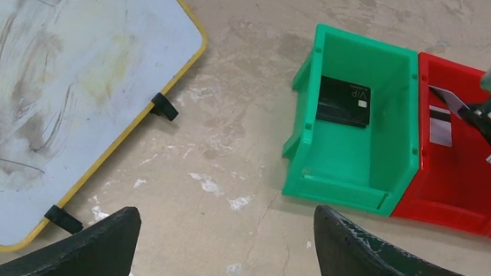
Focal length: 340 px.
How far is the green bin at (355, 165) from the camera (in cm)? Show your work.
Actual size ≈ 18.2 cm
Opposite edges: (339, 204), (373, 40)
Apparent size = √((373 − 339)² + (204 − 40)²) = 167 px
Depth = focal length × actual size ÷ apparent size = 340 × 18.2 ÷ 167 = 37.1 cm
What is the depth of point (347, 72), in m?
0.421
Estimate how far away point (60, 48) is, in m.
0.305
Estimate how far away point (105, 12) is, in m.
0.326
